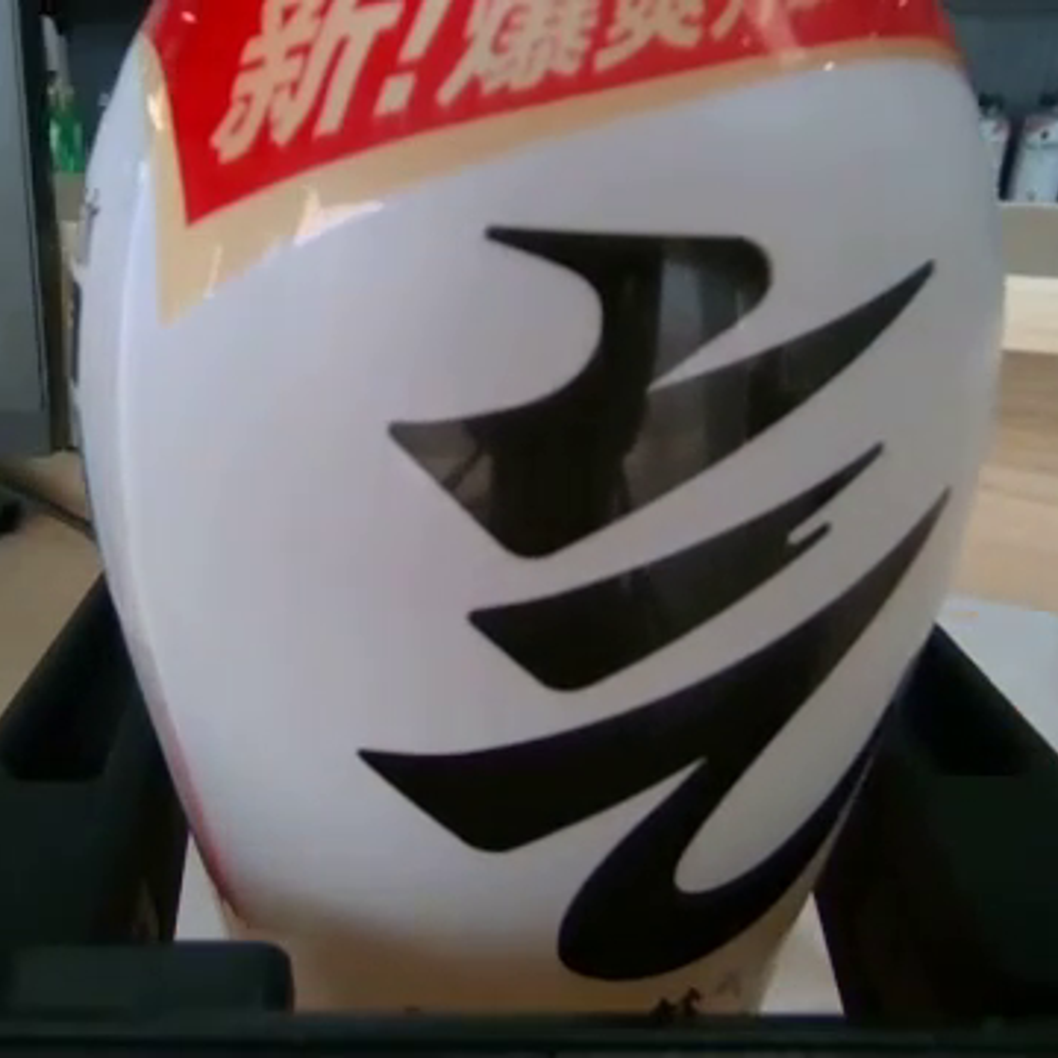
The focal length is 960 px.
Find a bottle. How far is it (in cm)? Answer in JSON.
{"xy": [527, 548], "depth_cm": 6.0}
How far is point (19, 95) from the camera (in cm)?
30.9
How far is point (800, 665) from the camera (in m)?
0.067
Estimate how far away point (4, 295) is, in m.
0.324
